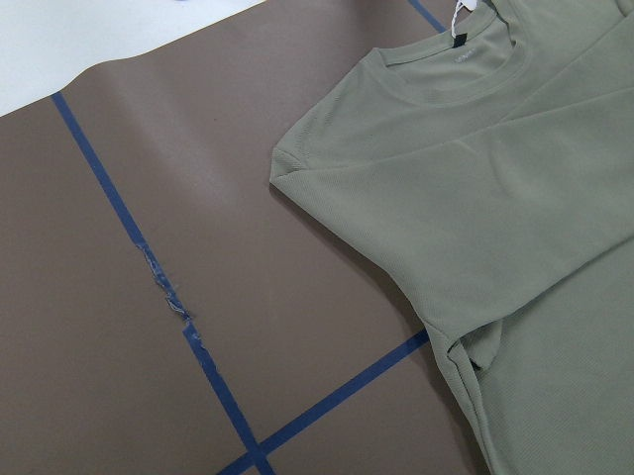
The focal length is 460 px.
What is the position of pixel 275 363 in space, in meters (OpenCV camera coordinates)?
(-0.033, 0.099, 0.370)

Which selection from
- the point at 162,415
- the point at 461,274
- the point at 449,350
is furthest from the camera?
the point at 461,274

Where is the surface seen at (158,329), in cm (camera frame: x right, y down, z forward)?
(-13.0, 7.3, 37.7)

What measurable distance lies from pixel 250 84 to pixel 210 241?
18.1 cm

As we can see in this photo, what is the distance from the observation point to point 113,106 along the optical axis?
0.463 m

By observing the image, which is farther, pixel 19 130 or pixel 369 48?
pixel 369 48

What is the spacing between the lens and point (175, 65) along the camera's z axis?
1.596ft

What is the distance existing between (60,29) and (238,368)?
56.4 centimetres

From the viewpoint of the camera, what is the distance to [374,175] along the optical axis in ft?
1.449

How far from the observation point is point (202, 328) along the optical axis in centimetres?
37.9

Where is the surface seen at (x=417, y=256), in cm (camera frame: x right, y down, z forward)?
(8.9, 1.5, 40.9)

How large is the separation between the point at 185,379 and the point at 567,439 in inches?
11.84

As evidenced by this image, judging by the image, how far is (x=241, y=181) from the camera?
1.426ft

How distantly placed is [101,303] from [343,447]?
22.8cm

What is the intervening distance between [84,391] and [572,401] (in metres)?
0.384

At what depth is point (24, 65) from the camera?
61.1 centimetres

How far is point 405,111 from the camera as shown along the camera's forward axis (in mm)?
474

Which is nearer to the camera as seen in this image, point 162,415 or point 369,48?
point 162,415

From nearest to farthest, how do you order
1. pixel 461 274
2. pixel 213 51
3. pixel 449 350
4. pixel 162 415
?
pixel 162 415 → pixel 449 350 → pixel 461 274 → pixel 213 51

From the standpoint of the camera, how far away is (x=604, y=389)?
14.59 inches

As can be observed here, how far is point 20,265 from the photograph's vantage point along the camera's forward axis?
0.394m

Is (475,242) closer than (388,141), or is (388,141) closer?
(475,242)

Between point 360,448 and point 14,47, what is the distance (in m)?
0.670
